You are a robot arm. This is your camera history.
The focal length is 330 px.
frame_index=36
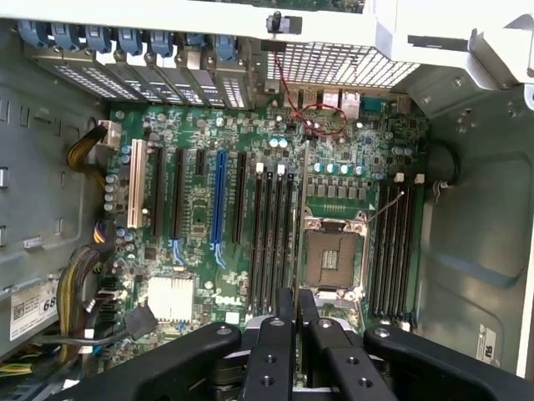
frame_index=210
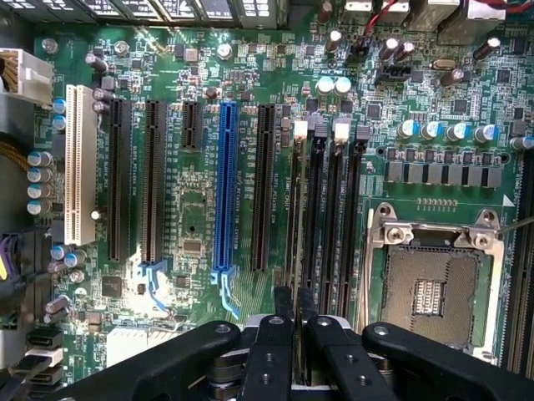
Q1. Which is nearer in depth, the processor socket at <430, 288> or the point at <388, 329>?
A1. the point at <388, 329>

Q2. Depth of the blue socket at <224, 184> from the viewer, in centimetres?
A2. 17.8cm

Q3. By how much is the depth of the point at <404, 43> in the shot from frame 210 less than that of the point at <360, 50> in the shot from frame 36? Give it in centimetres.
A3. 2.7cm

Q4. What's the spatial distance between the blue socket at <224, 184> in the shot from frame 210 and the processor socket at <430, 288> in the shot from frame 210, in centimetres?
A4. 12.7cm

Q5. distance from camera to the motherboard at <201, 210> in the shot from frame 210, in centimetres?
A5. 18.6cm

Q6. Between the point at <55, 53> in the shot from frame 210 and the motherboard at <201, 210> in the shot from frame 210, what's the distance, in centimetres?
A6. 12.0cm

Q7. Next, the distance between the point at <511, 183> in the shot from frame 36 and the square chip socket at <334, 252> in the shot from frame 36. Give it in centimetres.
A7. 16.3cm

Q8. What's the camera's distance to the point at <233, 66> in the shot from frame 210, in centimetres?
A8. 17.9cm

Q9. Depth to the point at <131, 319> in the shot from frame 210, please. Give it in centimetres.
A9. 19.2cm

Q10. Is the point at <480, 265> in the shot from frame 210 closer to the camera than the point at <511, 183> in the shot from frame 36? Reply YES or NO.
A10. YES

